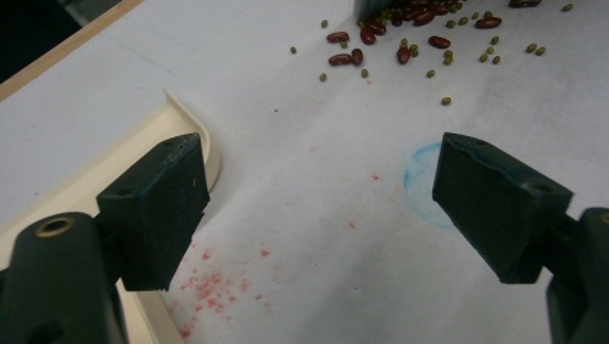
Depth to the blue circle at [424, 175], please. Answer in centimetres. Tell me briefly. In camera coordinates, the blue circle at [424, 175] has a depth of 15.6 cm.
Seen from the camera, which is farther off, point [504, 92] or point [29, 171]? Tell me briefly. Between point [504, 92] and point [29, 171], the more distant from the lens is point [29, 171].
What is the distance between the camera and point [299, 73]? Answer in centimetres. Tell me briefly. Point [299, 73] appears at a camera distance of 22.2 cm.
Is point [323, 175] nearer than 24 cm to the camera or not? Reply YES or NO. YES
Depth to point [71, 174], please. Answer in centimetres. Tell me briefly. Point [71, 174] lies at roughly 22.3 cm from the camera.
Along the viewing direction, how far away is point [138, 327]? Answer in centimetres. Tell me briefly. The range from the camera to point [138, 327] is 14.2 cm.
Depth estimate for point [418, 103], please. Answer in centimetres. Tell me briefly. From where the picture was taken, point [418, 103] is about 18.1 cm away.
